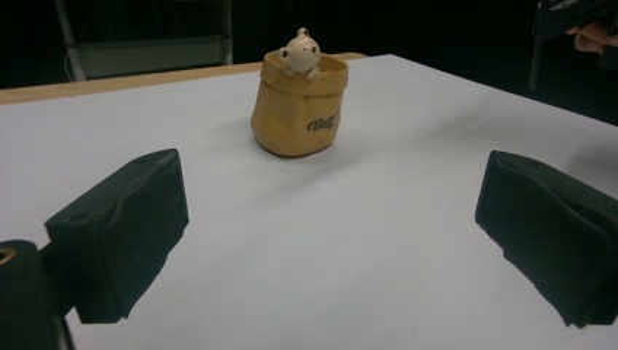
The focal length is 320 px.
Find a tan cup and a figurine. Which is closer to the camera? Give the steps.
Tan cup: pixel (296, 113), depth ≈ 26.4 cm
Figurine: pixel (299, 54), depth ≈ 23.2 cm
Depths: 23.2 < 26.4
Closer: figurine
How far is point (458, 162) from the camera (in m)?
0.32
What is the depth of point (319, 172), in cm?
27.8
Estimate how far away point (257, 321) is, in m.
0.16
